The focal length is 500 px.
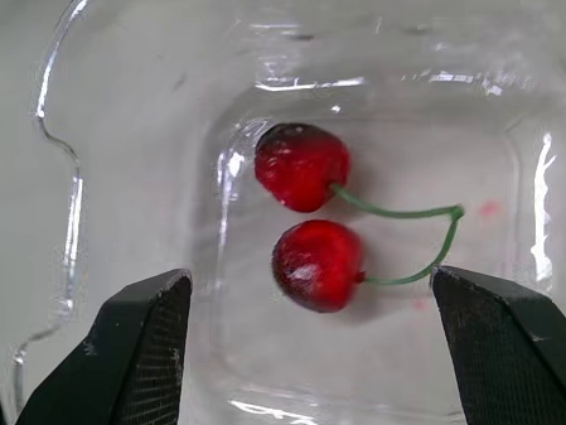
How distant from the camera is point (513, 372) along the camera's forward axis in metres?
0.07

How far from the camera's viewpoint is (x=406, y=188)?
168 mm

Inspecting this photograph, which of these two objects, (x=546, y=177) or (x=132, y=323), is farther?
(x=546, y=177)

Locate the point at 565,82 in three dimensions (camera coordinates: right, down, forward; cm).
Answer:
(8.5, -3.9, 15.2)

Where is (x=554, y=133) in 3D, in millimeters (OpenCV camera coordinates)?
(84, -24, 154)

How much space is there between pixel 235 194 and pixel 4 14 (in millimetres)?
137

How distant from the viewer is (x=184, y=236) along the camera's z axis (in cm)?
18.7

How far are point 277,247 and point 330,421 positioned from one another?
64 millimetres

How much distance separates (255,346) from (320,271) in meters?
0.05

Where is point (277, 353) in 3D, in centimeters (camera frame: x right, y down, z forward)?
(-0.2, 5.1, 17.3)

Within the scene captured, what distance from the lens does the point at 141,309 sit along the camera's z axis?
0.07 metres

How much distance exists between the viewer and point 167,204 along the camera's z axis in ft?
0.62

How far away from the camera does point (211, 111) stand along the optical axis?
189mm

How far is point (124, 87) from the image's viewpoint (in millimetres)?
198

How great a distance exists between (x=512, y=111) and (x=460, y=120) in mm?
16

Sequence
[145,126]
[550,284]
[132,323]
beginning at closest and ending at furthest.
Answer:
1. [132,323]
2. [550,284]
3. [145,126]

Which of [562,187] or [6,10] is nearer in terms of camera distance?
[562,187]

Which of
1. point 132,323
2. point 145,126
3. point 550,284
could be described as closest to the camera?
point 132,323

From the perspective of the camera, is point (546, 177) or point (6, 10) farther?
point (6, 10)

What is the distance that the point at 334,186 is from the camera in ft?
0.53

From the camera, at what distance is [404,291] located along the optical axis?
0.537 feet

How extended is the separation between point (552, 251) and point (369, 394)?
0.242ft

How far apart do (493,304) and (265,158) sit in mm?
97
